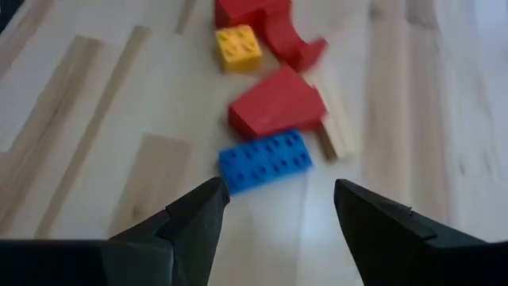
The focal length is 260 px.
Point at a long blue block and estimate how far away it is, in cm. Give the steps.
Position in the image: (265, 161)
Edge pixels: (219, 175), (305, 146)
Size in the image = sqrt((305 - 219)^2 + (175 - 146)^2) = 91 px
True size: about 6.6 cm
Distance = focal length * true size / size in the image = 260 * 6.6 / 91 = 18.9 cm
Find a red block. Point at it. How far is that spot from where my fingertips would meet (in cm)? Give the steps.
Where the fingertips would meet: at (282, 189), depth: about 10.9 cm
Red block: at (277, 105), depth: about 19.3 cm
Ahead = object depth - fingertip depth = 19.3 - 10.9 = 8.4 cm
Right of the fingertips: about 0.4 cm
Down from the fingertips: about -4.8 cm
Distance = sqrt(ahead^2 + right^2 + down^2) = sqrt(8.4^2 + 0.4^2 + (-4.8)^2) = 9.7 cm
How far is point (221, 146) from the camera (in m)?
0.206
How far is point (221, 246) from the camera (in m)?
0.181
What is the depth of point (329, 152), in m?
0.213
